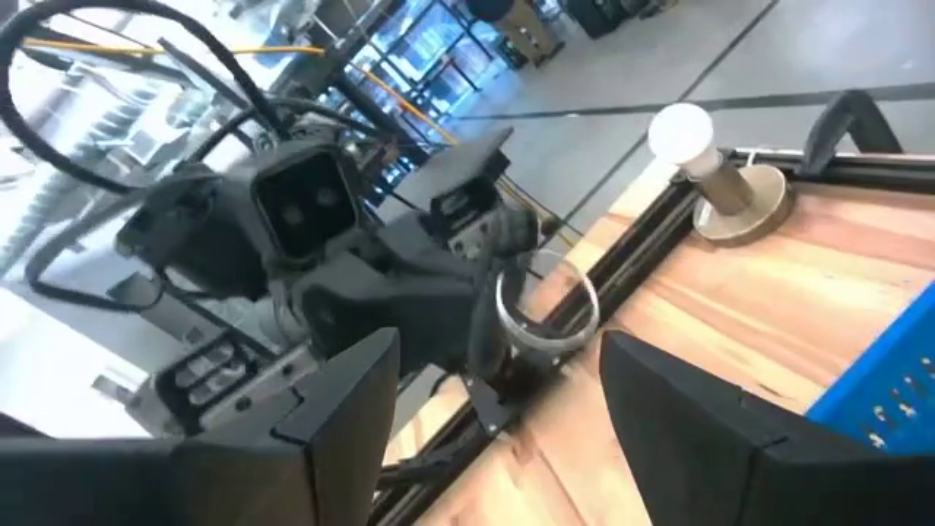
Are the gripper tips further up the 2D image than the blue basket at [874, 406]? Yes.
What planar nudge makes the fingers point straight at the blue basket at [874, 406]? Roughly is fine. 0.12 m right and 0.04 m down to line up with the blue basket.
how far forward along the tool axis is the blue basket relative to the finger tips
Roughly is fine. Approximately 0.03 m.
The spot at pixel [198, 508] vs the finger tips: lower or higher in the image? The spot at pixel [198, 508] is lower in the image.
